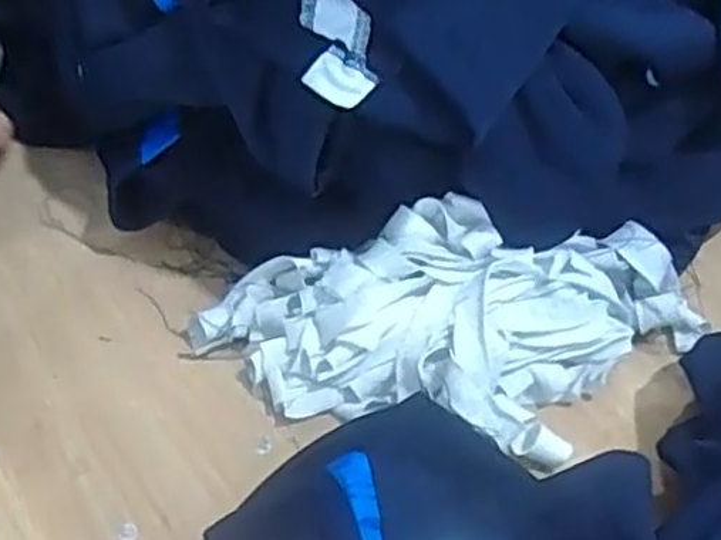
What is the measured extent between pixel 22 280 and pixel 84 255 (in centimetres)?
4.1

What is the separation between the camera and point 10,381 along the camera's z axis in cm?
52.0

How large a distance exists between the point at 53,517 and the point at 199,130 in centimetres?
23.1

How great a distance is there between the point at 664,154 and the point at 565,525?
25.3 centimetres

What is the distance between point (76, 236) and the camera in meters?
0.578

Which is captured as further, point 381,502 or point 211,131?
point 211,131

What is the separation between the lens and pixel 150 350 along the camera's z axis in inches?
21.05

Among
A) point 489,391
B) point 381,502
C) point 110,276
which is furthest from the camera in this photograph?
point 110,276

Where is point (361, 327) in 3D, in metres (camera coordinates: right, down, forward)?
(0.001, 0.033, 0.506)

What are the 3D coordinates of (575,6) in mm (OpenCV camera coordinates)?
(110, -135, 450)

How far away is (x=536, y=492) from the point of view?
1.515ft

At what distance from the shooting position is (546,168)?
503 mm

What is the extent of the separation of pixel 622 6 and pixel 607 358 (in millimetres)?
204

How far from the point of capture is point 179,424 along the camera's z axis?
0.516m

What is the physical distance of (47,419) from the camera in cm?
50.7

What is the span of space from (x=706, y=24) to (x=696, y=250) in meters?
0.154

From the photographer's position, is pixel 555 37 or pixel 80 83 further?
pixel 80 83

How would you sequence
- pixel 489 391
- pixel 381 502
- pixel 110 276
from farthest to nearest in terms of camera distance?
1. pixel 110 276
2. pixel 489 391
3. pixel 381 502

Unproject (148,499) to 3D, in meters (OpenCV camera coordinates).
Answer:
(-0.116, 0.126, 0.486)

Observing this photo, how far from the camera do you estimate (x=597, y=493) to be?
0.451 m

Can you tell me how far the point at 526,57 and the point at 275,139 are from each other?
0.440 feet

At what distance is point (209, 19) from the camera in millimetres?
444
